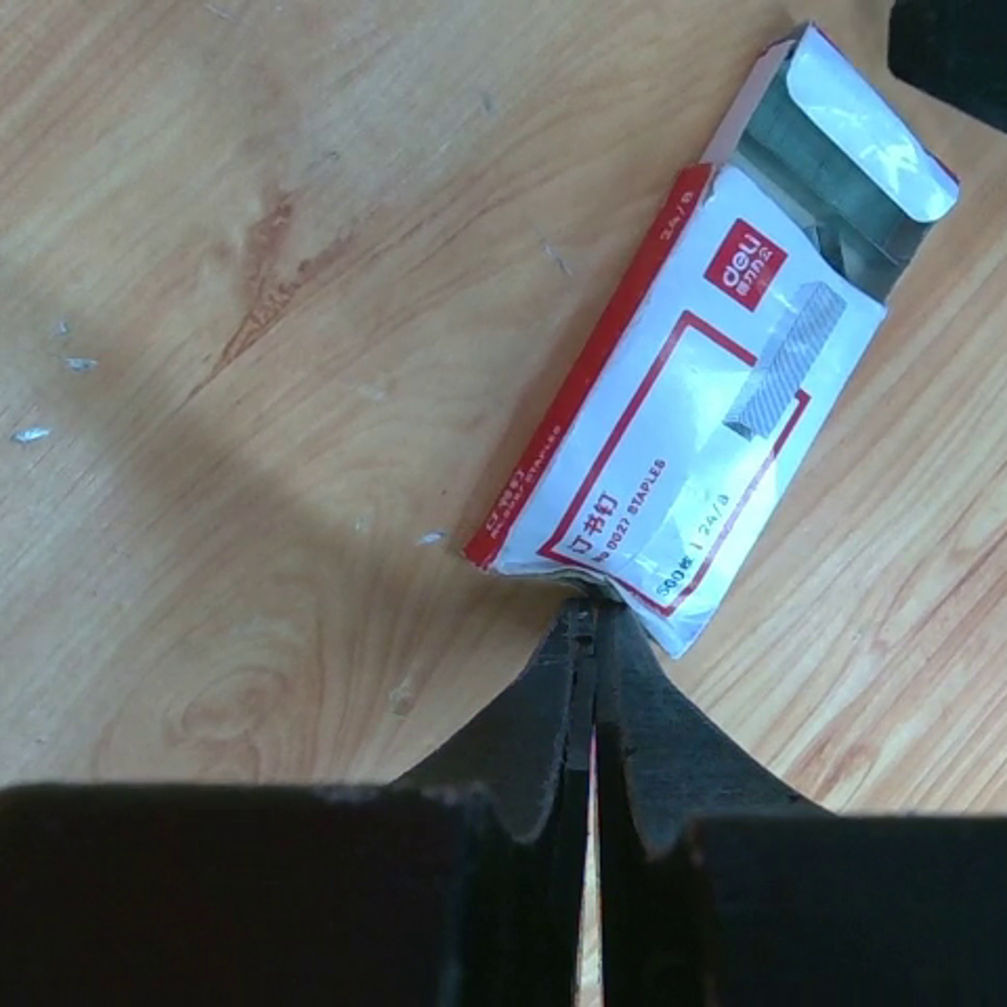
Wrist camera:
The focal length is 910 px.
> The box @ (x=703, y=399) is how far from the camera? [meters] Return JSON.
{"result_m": 0.136}
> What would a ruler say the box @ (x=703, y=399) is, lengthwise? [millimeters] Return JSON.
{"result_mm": 84}
